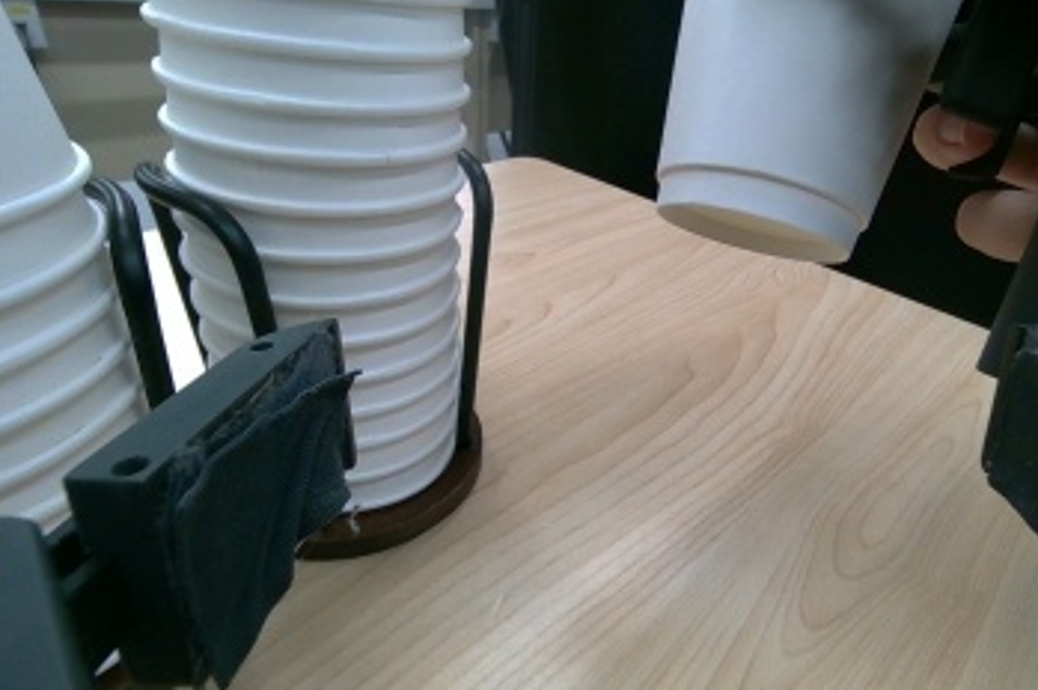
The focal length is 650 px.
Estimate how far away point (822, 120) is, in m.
0.158
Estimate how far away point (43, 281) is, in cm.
13.4
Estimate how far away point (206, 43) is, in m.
0.156
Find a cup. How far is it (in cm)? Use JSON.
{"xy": [807, 52], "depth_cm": 15.4}
